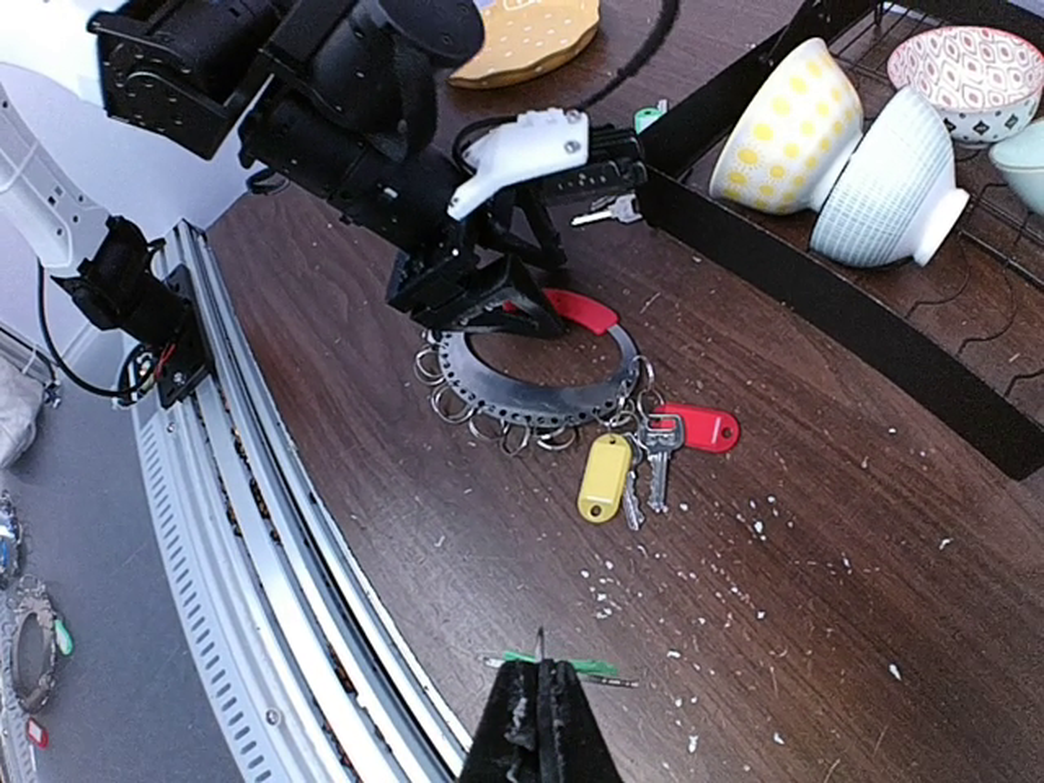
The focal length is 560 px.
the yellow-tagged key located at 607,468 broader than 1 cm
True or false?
true

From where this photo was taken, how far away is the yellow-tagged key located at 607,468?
About 29.1 cm from the camera.

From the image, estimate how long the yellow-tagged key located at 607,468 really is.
I make the yellow-tagged key located at 607,468 about 4.9 cm.

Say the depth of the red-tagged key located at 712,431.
Looks like 28.5 cm.

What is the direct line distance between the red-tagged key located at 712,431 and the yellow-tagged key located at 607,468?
About 6.0 cm.

